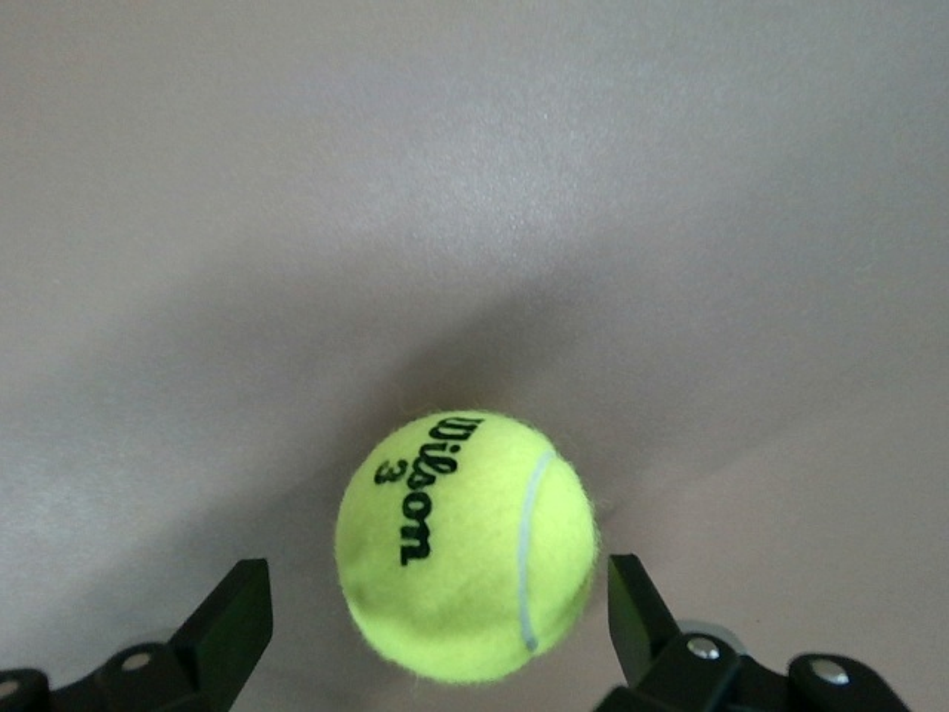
Input: Quick one: depth of the yellow-green tennis ball at (466,530), in centimeters? No need to be exact. Write numbers in words.
Output: Thirteen centimetres
Input: Estimate the yellow-green tennis ball at (466,530)'s real width, not how big it looks in the image. Give it in centimeters. No need to be exact. Write numbers in words.
Output: Six centimetres
